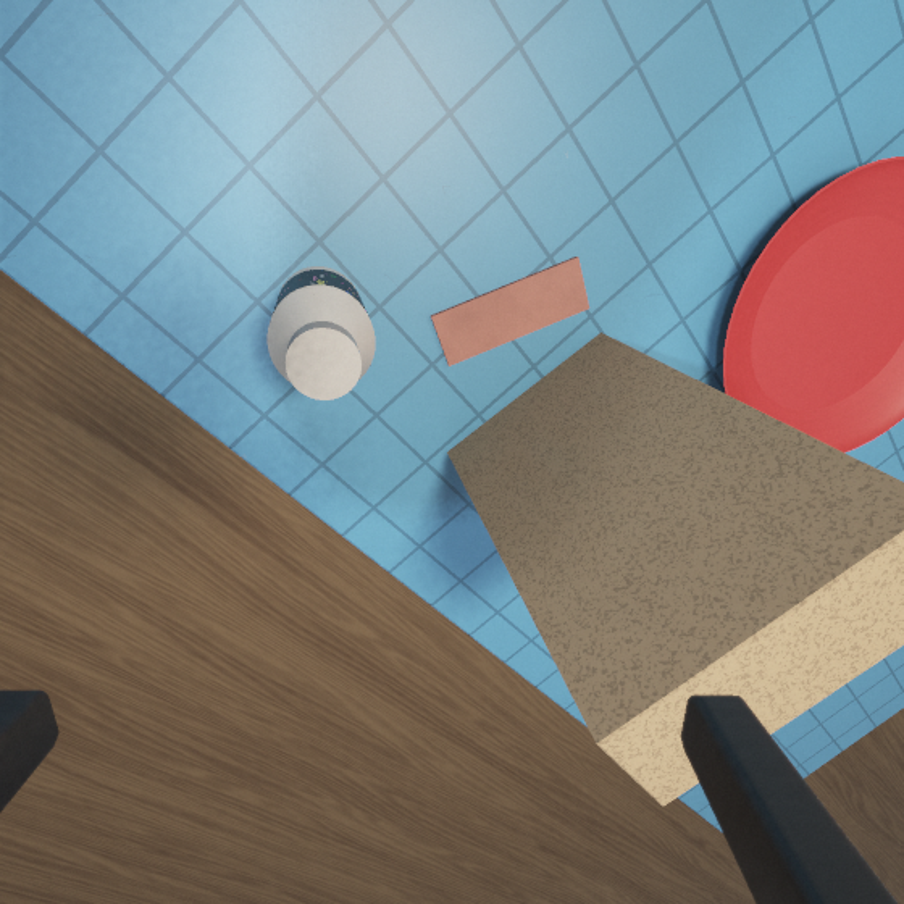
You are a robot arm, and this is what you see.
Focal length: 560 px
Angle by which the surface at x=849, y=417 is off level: 24 deg
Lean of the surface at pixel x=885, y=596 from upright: 90 deg
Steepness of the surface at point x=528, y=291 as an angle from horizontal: 0 deg
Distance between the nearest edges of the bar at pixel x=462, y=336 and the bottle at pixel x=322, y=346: 1.6 in
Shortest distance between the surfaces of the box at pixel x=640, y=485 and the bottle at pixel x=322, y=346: 4.0 in
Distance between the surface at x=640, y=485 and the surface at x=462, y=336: 6.0 in
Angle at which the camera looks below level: 62 deg
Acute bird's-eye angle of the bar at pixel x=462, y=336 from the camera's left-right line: 19 deg
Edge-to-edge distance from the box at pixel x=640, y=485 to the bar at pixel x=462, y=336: 0.8 in
